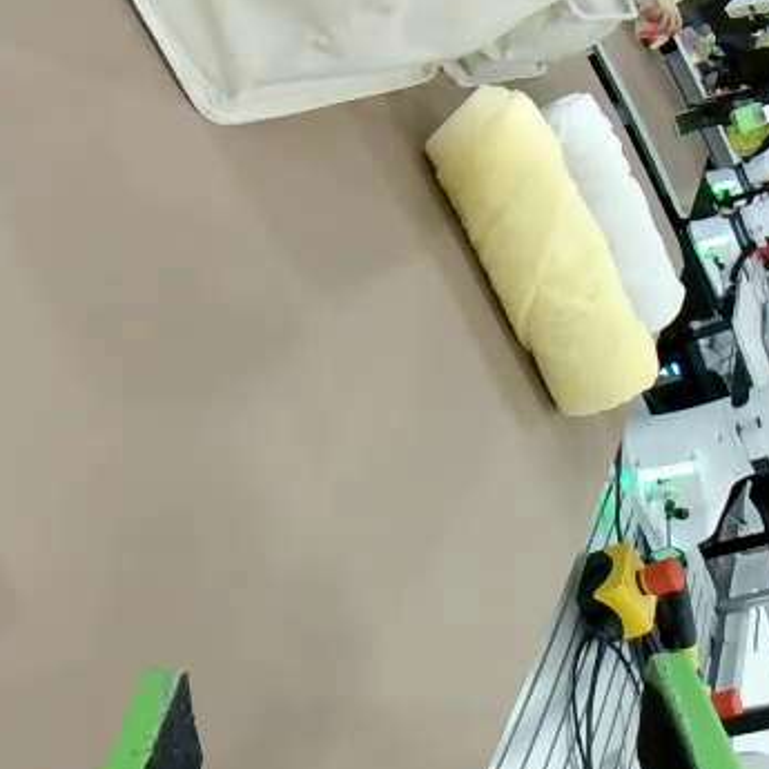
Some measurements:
* **the yellow towel at (542, 246) est. width:** 3 in
* **longest side of the yellow towel at (542, 246):** 9 in
* **the yellow towel at (542, 246) range from camera:** 19 in
